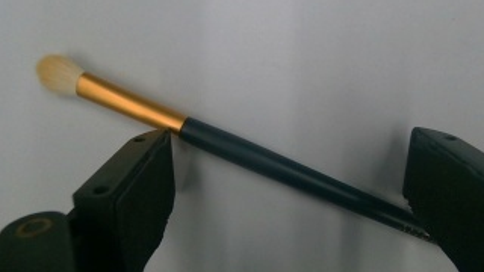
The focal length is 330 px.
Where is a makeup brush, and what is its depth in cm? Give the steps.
Location: (65, 79)
Edge pixels: (38, 65), (430, 240)
Size in the image = √((430 − 38)² + (240 − 65)²) = 429 px
Real size ≈ 13.6 cm
Distance from the camera = focal length × real size / size in the image = 330 × 13.6 / 429 = 10.5 cm
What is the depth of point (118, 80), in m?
0.108
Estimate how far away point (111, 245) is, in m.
0.061
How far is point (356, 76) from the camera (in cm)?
10.4
